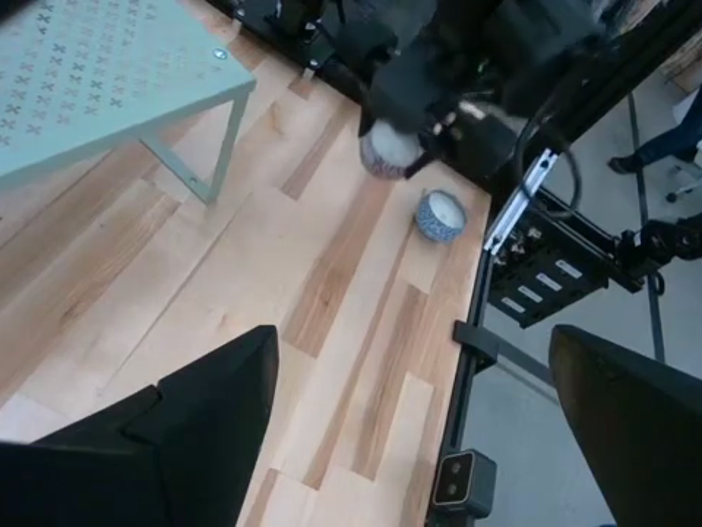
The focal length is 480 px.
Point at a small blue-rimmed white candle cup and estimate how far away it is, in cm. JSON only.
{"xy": [440, 212], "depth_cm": 61.2}
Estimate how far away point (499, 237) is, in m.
0.673
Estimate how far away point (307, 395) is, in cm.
46.6
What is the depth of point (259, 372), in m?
0.093
